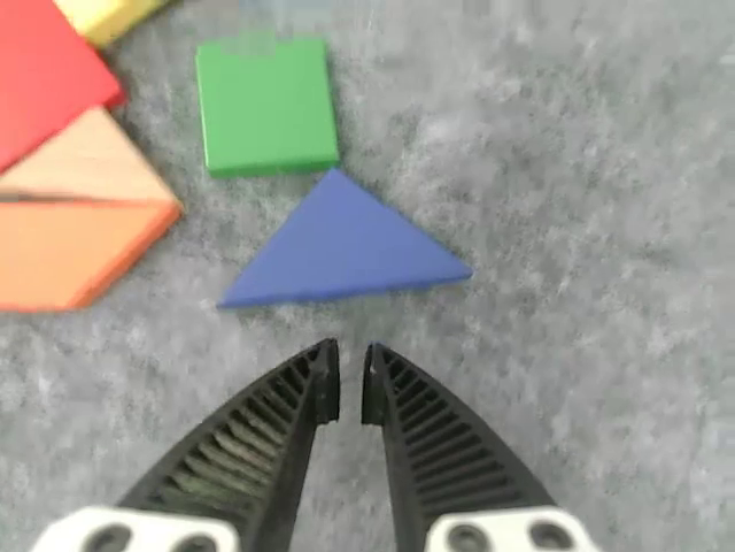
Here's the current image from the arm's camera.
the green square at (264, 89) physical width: 3 cm
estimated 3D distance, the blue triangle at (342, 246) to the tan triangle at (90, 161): 7 cm
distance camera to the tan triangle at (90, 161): 13 cm
